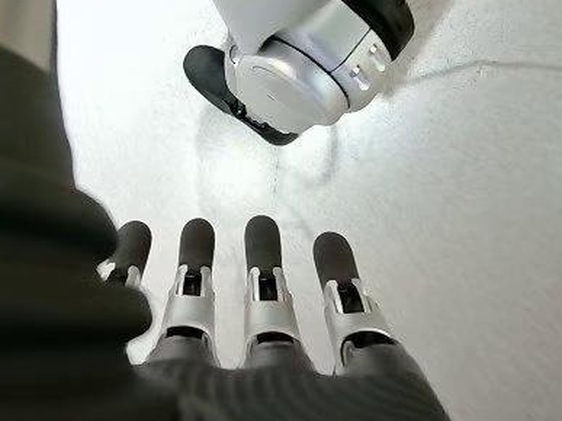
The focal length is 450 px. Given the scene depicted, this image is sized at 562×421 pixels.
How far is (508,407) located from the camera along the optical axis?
0.583 m

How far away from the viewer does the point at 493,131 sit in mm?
495

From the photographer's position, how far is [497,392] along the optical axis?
577 millimetres

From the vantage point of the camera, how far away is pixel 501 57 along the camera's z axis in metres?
0.473

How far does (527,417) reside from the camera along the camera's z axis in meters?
0.589

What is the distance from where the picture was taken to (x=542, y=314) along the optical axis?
55.7 cm

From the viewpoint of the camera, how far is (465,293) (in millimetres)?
544

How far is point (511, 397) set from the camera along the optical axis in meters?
0.580

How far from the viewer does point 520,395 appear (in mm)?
581
